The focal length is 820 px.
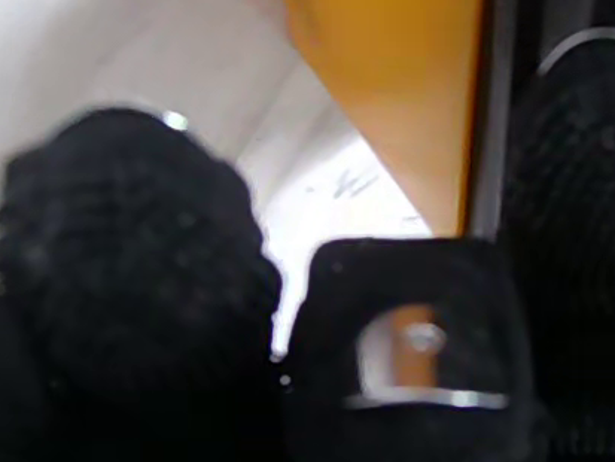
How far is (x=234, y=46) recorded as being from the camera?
15.8 cm

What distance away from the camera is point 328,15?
0.443 ft

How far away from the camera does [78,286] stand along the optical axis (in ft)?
0.260

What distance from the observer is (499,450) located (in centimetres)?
7.3

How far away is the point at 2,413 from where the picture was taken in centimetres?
7.9

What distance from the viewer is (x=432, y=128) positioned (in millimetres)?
124

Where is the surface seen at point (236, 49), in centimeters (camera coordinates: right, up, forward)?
(-1.3, 3.5, 15.9)

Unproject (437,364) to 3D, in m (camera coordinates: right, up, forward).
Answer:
(0.012, -0.012, 0.075)

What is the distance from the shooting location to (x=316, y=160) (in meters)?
0.199

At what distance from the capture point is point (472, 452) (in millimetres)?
72

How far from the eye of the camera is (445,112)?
118 millimetres

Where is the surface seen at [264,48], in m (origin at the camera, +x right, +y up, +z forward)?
(-0.008, 0.036, 0.163)
